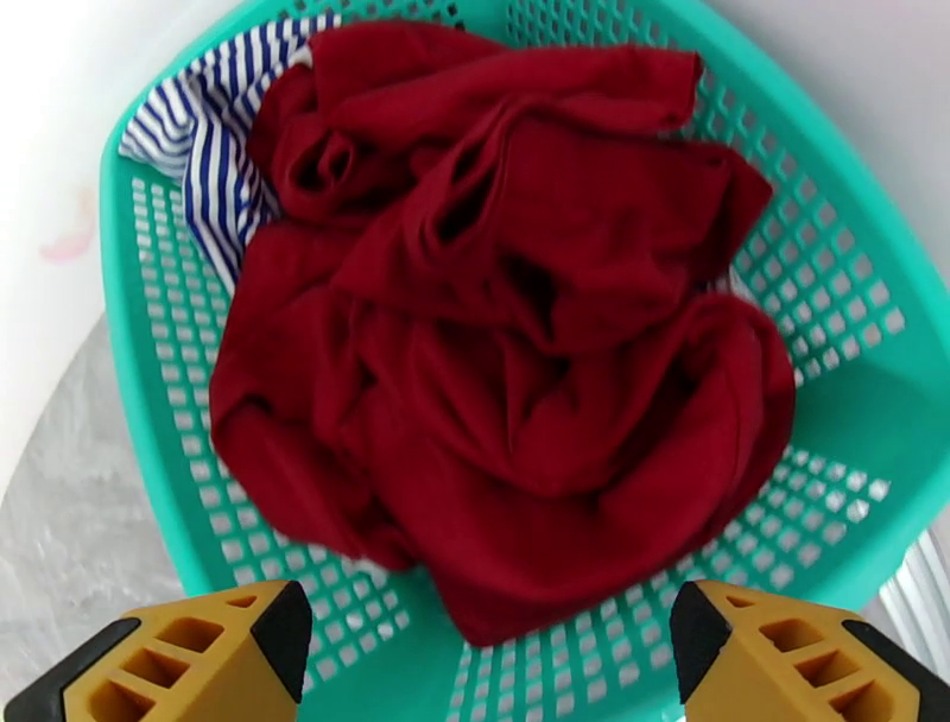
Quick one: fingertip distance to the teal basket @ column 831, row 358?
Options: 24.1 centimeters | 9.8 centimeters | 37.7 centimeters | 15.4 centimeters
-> 15.4 centimeters
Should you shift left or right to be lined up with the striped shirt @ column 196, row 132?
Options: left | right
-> left
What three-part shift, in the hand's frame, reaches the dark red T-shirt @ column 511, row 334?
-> 0.5 centimeters right, 1.8 centimeters up, 9.3 centimeters forward
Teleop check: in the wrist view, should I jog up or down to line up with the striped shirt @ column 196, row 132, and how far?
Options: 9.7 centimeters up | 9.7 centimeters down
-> 9.7 centimeters up
